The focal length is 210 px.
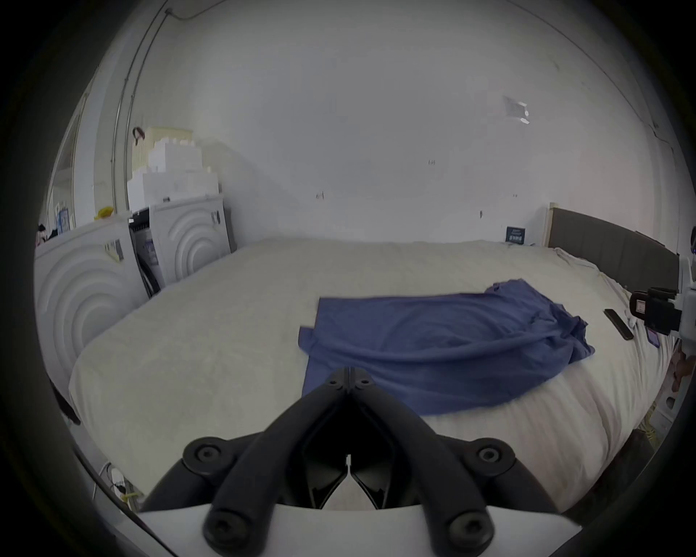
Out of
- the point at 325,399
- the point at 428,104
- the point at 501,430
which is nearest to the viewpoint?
the point at 325,399

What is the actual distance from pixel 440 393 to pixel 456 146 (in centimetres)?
126.2

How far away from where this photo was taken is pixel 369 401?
74mm

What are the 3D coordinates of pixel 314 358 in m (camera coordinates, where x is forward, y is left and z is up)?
(0.326, 0.057, -0.133)

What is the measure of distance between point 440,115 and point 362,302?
1.181m

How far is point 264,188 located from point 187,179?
473mm

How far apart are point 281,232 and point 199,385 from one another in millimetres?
1096

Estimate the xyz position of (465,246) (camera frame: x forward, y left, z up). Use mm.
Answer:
(966, -616, 172)

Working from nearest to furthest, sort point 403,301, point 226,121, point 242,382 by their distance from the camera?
point 242,382, point 403,301, point 226,121

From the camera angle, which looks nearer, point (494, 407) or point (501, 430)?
point (501, 430)

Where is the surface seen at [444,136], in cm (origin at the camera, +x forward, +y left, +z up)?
(91.8, -55.2, 82.0)

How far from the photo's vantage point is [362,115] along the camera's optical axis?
36.03 inches

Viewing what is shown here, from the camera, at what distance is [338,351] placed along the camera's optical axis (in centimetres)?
34.0

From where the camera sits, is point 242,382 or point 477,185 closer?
point 242,382

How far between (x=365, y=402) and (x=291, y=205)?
4.067 feet

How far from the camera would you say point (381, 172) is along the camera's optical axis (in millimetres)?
1044

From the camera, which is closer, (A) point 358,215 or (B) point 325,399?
(B) point 325,399

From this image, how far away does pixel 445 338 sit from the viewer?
0.351 metres

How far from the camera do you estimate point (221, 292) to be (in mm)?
546

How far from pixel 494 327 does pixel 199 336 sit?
62.5 cm

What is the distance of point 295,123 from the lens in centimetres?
95.1

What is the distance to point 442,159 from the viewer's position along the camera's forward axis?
975 mm

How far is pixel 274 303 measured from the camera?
48.7cm
